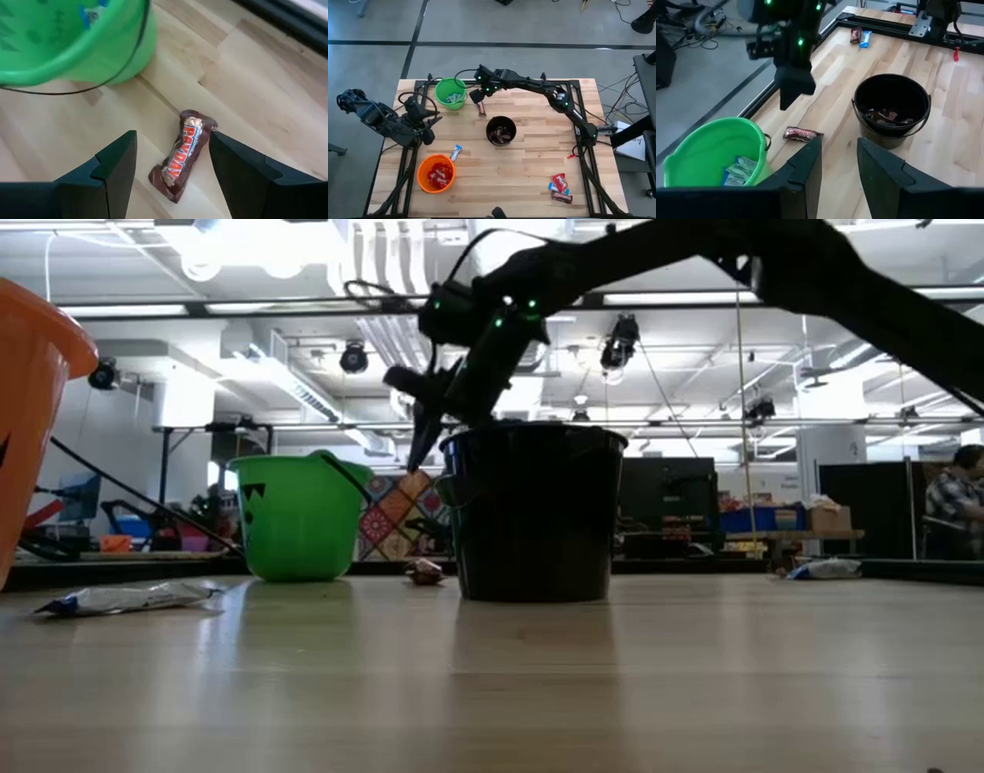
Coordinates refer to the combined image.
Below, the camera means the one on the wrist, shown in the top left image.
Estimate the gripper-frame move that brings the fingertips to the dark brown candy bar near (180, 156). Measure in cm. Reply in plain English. 1.0 cm right, 6.0 cm down and 7.4 cm forward in the hand's frame.
